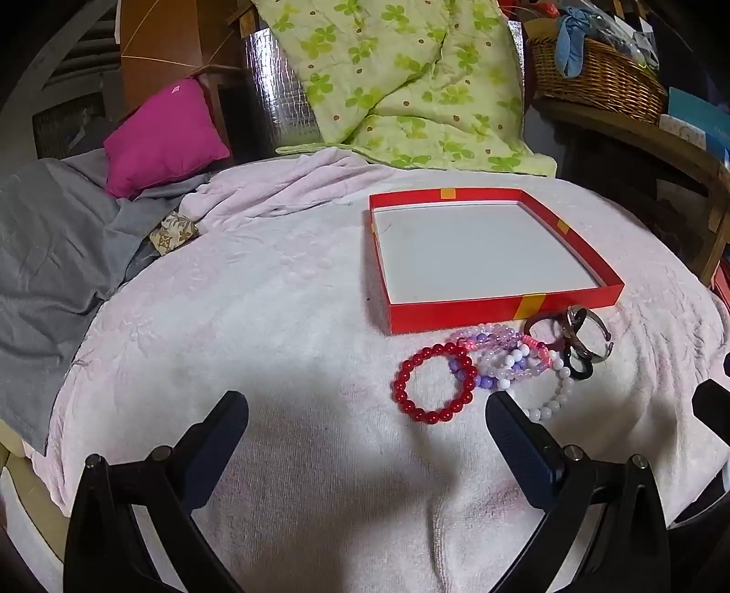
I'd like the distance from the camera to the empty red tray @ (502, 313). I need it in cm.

Around 21.9 cm.

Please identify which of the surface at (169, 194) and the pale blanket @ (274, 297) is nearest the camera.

The pale blanket @ (274, 297), it seems.

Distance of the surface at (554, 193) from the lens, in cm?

Roughly 48.4 cm from the viewpoint.

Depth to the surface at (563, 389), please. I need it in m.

About 0.170 m from the camera.

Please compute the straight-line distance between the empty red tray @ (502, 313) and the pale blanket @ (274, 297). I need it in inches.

About 9.0 in apart.

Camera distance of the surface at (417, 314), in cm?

Roughly 21.6 cm.

